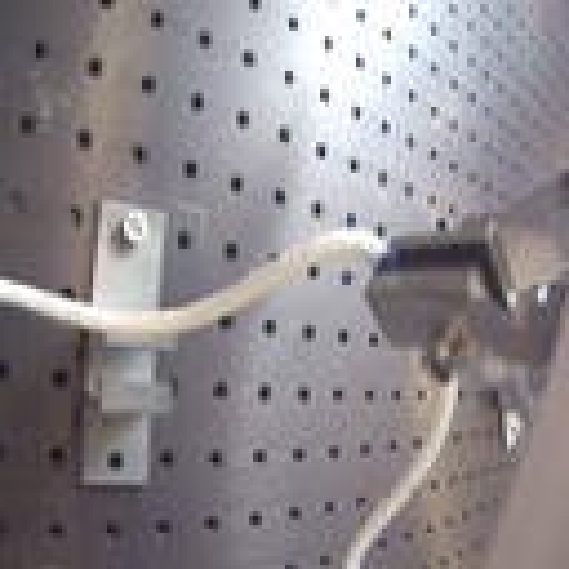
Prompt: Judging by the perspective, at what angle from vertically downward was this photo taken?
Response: 35 deg

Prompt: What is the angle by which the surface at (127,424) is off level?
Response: 2 deg

